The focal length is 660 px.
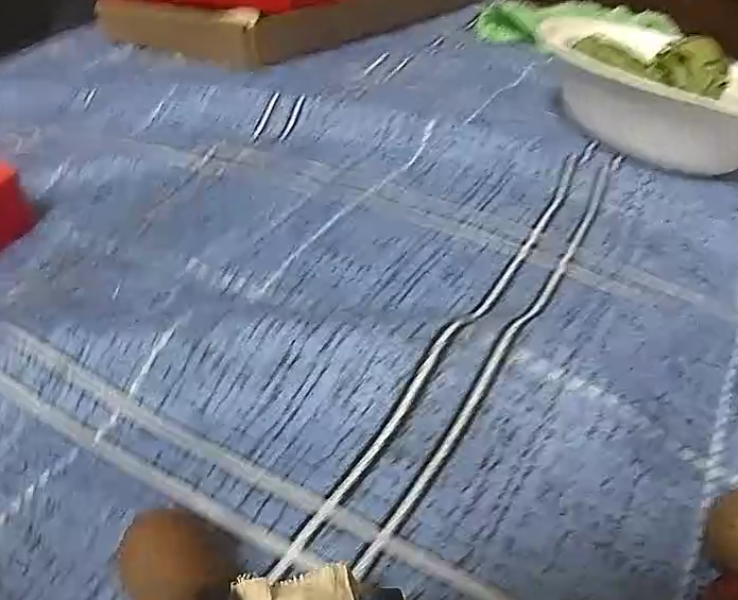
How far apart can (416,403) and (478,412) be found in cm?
1.7

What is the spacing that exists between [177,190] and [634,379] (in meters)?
0.204

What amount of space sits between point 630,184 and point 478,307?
13.8 centimetres

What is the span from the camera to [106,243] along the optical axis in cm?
25.0

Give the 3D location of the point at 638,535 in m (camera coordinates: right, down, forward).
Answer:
(0.069, 0.055, 0.147)

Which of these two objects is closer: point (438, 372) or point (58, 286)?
point (438, 372)

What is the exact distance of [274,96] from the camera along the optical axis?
0.375m

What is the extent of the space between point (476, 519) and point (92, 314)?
0.471 feet

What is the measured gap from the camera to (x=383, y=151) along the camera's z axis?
1.020 feet

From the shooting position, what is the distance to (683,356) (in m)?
0.200

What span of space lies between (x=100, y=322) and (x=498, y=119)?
0.245m

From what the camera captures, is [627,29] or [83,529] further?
[627,29]

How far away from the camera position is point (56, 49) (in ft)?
1.712

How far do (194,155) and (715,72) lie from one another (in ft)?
0.950

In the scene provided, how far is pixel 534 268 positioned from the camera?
237 millimetres

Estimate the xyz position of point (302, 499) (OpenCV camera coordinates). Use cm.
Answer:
(-1.6, 4.9, 15.4)

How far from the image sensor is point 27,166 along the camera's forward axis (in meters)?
0.321

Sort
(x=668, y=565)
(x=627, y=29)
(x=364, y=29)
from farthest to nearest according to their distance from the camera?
(x=364, y=29) → (x=627, y=29) → (x=668, y=565)

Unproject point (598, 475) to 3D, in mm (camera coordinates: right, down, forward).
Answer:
(62, 44, 162)

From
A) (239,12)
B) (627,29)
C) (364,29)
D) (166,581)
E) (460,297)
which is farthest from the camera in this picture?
(364,29)

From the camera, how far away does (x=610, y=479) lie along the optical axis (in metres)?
0.161

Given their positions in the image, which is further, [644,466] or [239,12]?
[239,12]

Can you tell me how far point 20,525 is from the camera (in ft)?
0.470
